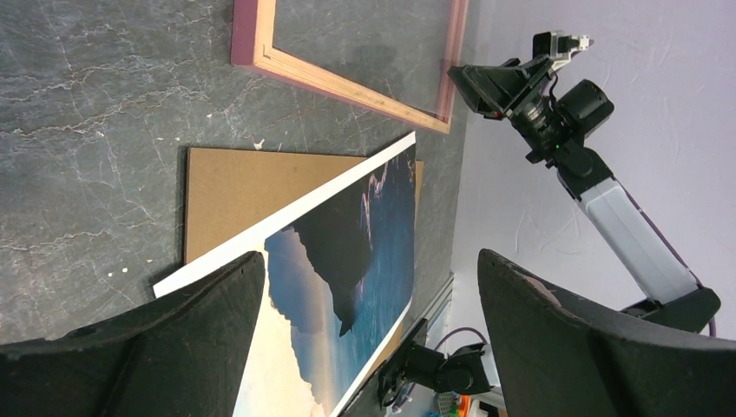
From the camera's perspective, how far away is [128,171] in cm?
19.4

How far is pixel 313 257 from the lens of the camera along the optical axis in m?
0.354

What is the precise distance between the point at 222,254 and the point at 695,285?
1.858 feet

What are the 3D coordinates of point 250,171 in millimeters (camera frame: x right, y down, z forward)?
(-87, -27, 263)

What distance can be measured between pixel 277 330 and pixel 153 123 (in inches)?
7.74

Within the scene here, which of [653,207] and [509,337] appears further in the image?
[653,207]

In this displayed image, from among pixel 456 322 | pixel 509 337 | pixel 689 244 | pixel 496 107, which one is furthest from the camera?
pixel 456 322

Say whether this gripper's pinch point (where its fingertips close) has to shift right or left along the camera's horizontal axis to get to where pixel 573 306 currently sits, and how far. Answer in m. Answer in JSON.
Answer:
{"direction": "right", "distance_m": 0.049}

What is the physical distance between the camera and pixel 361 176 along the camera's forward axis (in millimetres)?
408

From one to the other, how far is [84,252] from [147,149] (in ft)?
0.195

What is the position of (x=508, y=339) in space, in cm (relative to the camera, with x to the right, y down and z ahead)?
(4.0, 3.9, 11.3)

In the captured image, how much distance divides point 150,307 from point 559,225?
826mm

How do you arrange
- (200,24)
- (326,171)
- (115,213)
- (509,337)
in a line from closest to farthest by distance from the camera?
(509,337)
(115,213)
(200,24)
(326,171)

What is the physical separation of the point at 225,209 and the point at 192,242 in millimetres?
30

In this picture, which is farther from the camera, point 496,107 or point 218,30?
point 496,107

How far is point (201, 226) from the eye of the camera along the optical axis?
0.235 meters

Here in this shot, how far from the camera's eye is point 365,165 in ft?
1.353

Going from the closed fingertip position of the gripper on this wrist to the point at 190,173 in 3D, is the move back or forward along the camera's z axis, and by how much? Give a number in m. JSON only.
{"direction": "forward", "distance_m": 0.072}

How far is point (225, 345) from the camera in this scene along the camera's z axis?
0.109m

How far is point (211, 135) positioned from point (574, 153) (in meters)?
0.478

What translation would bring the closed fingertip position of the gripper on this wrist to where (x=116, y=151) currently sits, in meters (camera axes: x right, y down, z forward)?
(-0.127, -0.048, 0.038)

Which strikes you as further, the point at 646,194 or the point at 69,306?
the point at 646,194

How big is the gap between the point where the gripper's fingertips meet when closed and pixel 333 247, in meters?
0.236

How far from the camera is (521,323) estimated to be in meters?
0.103

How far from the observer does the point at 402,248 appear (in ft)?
1.827

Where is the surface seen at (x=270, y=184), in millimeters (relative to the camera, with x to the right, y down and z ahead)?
(-79, -19, 284)

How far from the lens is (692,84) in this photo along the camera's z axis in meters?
0.640
